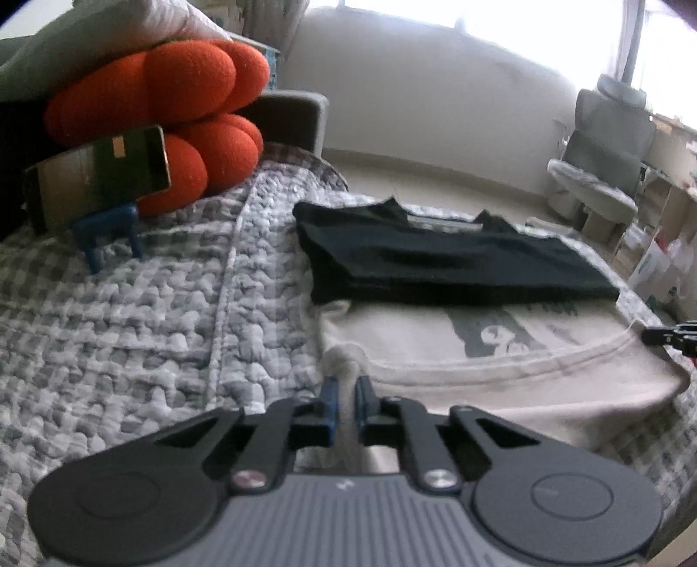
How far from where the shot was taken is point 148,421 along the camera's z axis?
165mm

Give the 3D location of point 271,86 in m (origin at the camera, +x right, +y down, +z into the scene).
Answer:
(-0.382, -1.151, 1.391)

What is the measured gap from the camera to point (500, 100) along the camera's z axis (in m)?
1.697

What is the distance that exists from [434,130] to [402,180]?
1.509ft

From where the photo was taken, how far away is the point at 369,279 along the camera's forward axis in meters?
0.239

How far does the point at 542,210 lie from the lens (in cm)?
202.1

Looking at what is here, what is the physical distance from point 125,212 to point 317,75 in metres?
1.961

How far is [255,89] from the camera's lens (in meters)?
0.398

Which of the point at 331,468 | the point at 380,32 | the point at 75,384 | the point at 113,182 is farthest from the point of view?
the point at 380,32

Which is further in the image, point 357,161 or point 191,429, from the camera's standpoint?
point 357,161

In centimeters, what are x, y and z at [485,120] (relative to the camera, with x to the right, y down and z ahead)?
(96.2, -126.9, 180.2)

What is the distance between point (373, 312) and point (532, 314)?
164mm

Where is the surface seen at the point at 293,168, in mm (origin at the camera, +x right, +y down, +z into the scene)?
(-89, -242, 529)

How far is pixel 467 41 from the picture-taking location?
4.806 ft

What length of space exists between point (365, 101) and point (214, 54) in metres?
1.818

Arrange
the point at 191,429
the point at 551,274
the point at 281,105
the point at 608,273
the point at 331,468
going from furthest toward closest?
the point at 281,105 > the point at 608,273 > the point at 551,274 > the point at 331,468 > the point at 191,429

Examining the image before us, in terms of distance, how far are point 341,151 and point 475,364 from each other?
6.874 feet

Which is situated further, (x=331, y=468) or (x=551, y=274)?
(x=551, y=274)

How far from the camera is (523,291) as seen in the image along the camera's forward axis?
28.3cm

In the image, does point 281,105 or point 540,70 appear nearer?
point 281,105

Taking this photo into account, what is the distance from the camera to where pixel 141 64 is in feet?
0.819

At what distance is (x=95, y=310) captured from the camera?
225 mm

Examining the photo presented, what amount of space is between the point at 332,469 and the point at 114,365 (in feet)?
0.561
